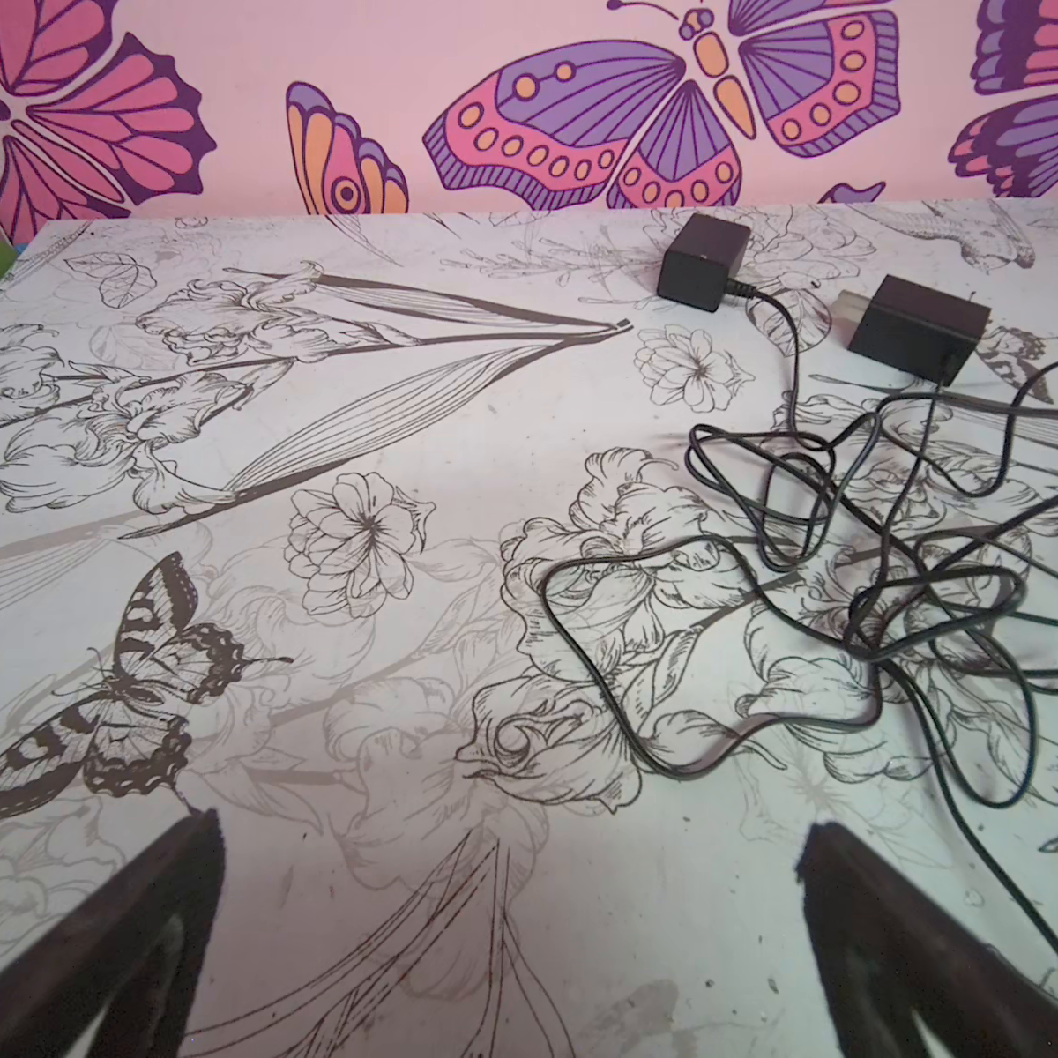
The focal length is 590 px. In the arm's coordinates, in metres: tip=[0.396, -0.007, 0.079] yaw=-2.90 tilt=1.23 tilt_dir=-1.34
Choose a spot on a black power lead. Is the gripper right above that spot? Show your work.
Black power lead: at (785, 538)
Spot straight below the gripper: (499, 952)
Gap right in the picture ≈ 0.108 m
Gap up in the picture ≈ 0.120 m
Picture right, in the arm's axes = (cos(yaw), sin(yaw)) = (cos(-2.90), sin(-2.90)) = (-0.971, -0.239)
Picture up, in the arm's axes = (-sin(yaw), cos(yaw)) = (0.239, -0.971)
Move = gap right · picture right + gap up · picture up = 0.108 · (-0.971, -0.239) + 0.120 · (0.239, -0.971) = (-0.076, -0.142) m
New position = tip + move = (0.396, -0.007) + (-0.076, -0.142) = (0.320, -0.149) m
Distance to move = √((-0.076)² + (-0.142)²) = 0.161 m
Lined up (within 0.02 m)? 0.161 ≥ 0.02, so no
